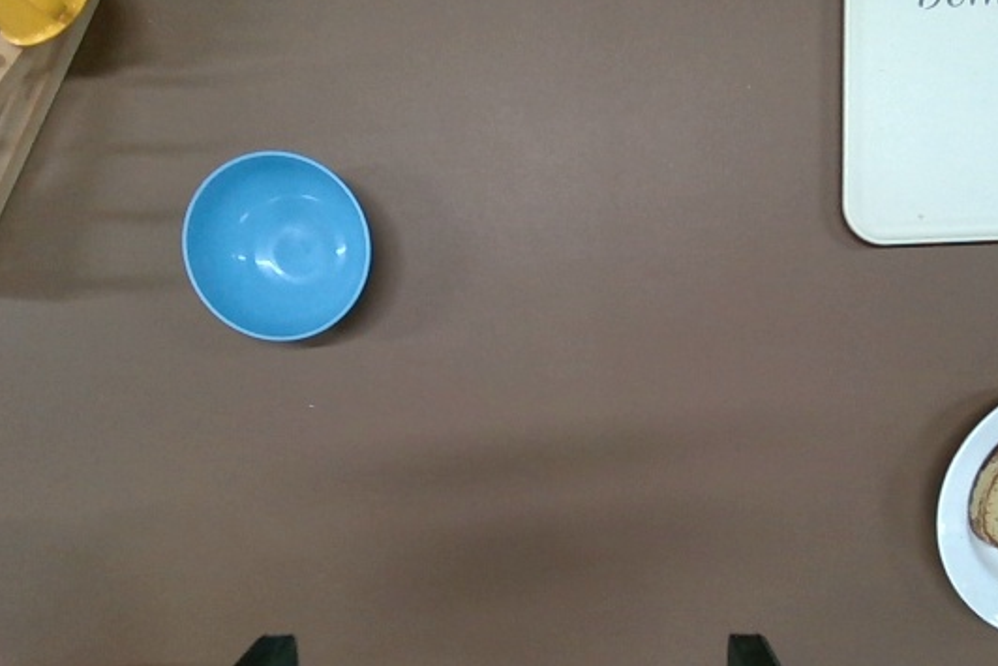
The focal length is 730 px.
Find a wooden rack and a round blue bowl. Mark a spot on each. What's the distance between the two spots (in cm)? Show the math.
Wooden rack: at (6, 94), depth ~ 51.5 cm
Round blue bowl: at (278, 244), depth ~ 55.9 cm
Offset across the image ~ 20.4 cm
Depth offset = 55.9 - 51.5 = 4.4 cm
Straight-line distance = sqrt(offset across the image**2 + depth offset**2) = sqrt(20.4**2 + 4.4**2) = 20.9 cm
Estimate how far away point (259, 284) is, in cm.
55.7
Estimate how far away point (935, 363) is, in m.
0.592
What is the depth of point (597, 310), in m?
0.581
